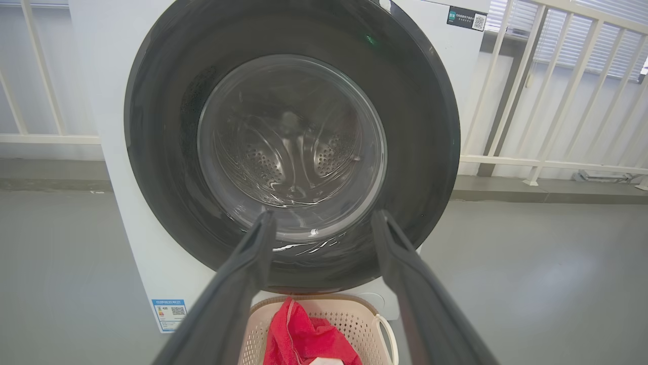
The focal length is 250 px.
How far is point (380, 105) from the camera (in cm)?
39.0
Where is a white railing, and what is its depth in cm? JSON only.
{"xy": [538, 162], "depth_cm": 148.4}
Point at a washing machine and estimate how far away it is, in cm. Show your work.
Position in the image: (277, 104)
Edge pixels: (107, 166), (457, 166)
Size in the image = 457 - 107 = 350 px
Actual size ≈ 56.6 cm
Depth = focal length × actual size / size in the image = 250 × 56.6 / 350 = 40.4 cm
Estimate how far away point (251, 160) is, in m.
0.451
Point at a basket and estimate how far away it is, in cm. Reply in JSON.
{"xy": [350, 313], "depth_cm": 57.6}
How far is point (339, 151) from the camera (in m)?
0.464
